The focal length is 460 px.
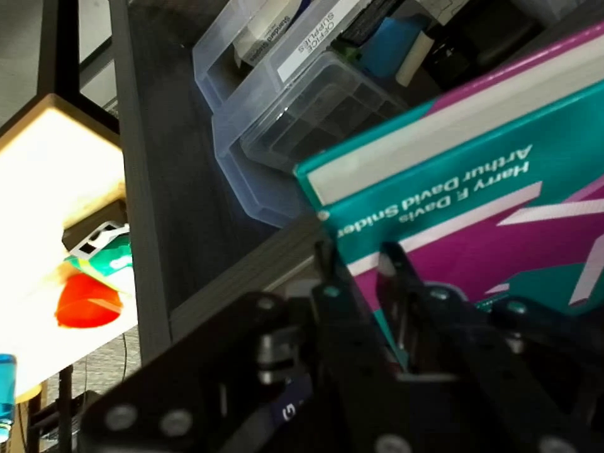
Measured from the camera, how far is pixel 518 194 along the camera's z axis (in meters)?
0.168

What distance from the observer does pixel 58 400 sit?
255.2 centimetres

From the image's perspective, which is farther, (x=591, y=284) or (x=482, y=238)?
(x=591, y=284)

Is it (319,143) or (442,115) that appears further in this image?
(319,143)

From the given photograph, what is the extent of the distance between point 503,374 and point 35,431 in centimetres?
316.9

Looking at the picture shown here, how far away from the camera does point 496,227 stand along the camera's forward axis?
7.15 inches

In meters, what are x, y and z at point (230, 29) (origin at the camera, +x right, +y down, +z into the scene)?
(-0.072, -0.198, 0.461)

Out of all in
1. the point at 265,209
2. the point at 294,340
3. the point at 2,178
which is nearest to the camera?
the point at 294,340

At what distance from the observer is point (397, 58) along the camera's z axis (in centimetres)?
41.8

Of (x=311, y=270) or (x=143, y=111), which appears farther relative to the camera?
(x=143, y=111)

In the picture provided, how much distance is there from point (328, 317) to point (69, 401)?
2.916 m

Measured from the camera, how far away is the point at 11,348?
1189 mm

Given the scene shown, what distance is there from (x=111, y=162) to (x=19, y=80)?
1.173 metres

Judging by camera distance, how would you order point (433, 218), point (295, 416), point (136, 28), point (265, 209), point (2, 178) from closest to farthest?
point (295, 416)
point (433, 218)
point (265, 209)
point (136, 28)
point (2, 178)

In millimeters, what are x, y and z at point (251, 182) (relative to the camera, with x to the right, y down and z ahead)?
(-44, -38, 399)

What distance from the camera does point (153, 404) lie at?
85 millimetres

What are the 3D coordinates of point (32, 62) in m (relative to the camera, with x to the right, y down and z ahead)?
(-0.949, -0.578, 1.581)

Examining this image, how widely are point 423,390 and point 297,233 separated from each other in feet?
0.433

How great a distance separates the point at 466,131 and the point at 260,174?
0.943 ft

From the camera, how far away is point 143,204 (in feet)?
0.994

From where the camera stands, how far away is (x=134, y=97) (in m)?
0.364

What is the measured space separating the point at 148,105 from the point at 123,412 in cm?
32.9

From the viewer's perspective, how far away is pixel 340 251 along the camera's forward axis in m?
0.164
